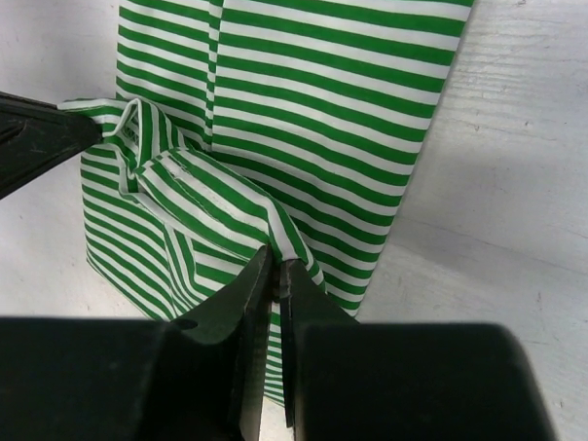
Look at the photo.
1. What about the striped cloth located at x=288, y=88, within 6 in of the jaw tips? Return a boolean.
True
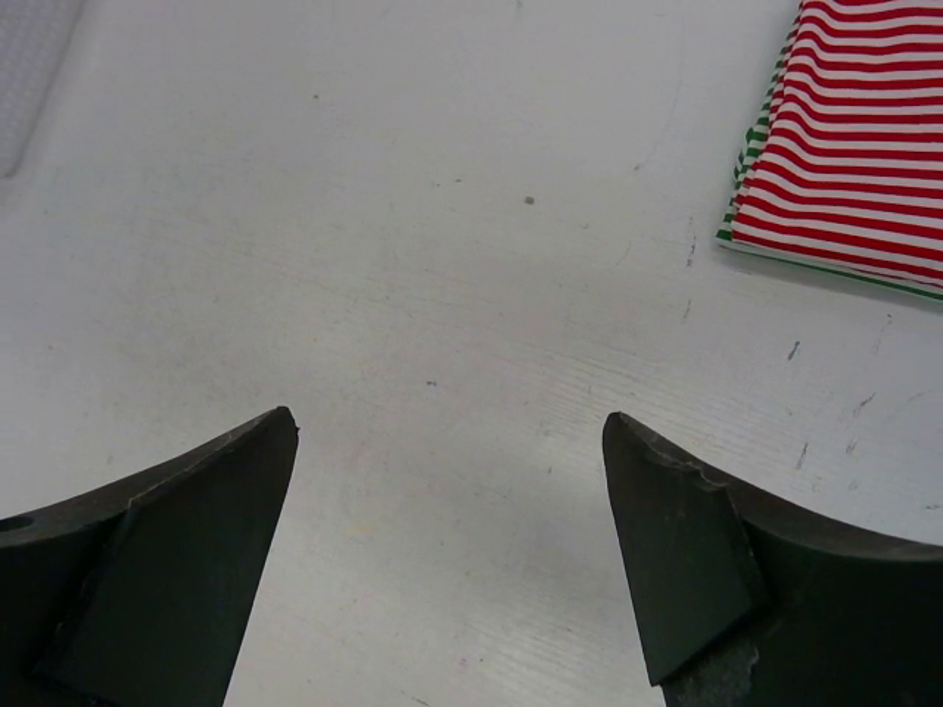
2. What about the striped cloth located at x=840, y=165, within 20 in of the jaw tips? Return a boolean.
True
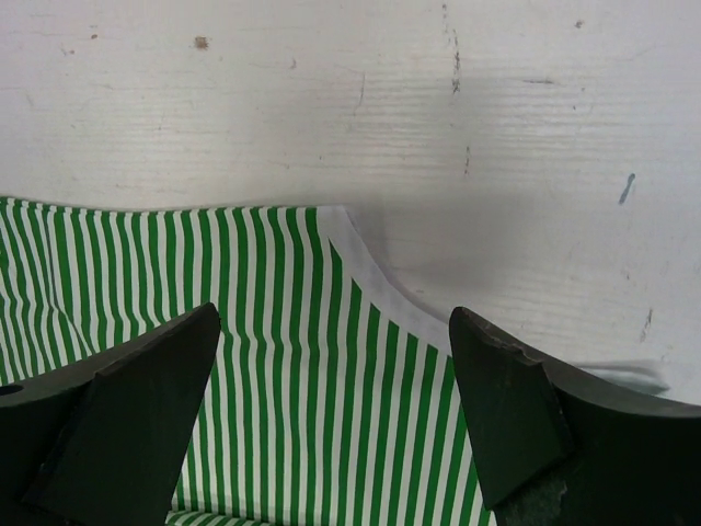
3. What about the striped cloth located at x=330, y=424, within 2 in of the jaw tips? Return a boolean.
False
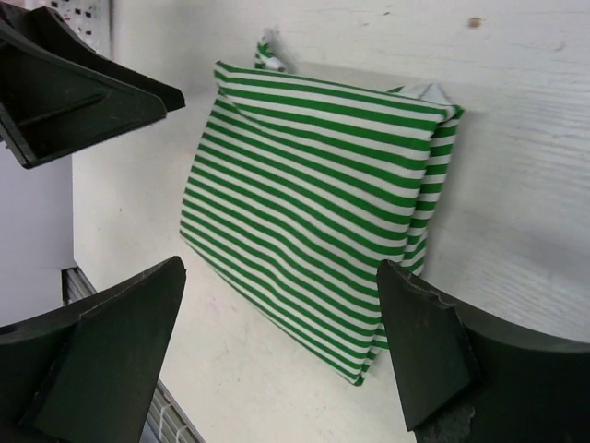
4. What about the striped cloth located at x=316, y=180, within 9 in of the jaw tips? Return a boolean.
True
